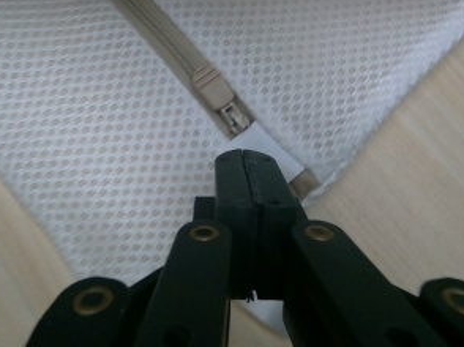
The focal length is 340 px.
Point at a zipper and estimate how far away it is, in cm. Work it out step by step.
Location: (193, 68)
Edge pixels: (190, 88), (213, 66)
Apparent span = √((213 − 190)² + (88 − 66)²) = 32 px
Physical span ≈ 1.2 cm
Depth = focal length × physical span / apparent span = 340 × 1.2 / 32 = 12.8 cm
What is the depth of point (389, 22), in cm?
13.5
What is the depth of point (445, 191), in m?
0.127
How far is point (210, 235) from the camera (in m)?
0.058
